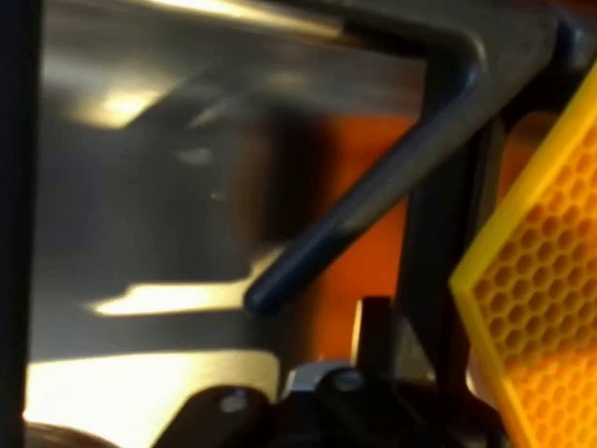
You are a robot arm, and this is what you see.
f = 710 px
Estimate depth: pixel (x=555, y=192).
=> Roughly 14.8 centimeters.
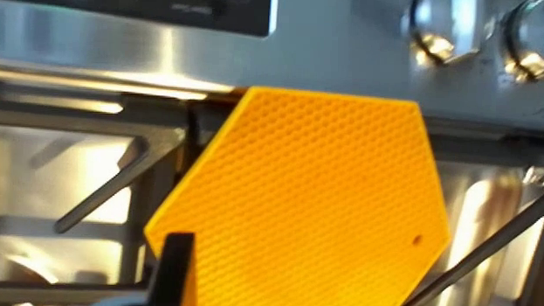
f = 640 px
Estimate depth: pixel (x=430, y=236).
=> Roughly 39.4 centimeters.
